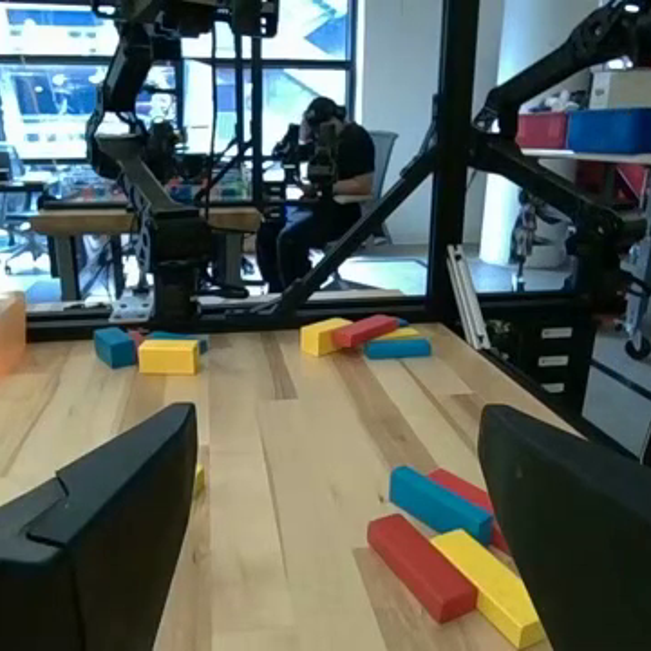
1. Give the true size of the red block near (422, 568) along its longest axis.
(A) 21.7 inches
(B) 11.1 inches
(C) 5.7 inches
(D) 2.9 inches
D
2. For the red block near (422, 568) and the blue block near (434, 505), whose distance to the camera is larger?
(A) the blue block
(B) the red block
A
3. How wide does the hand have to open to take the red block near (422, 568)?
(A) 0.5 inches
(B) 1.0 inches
B
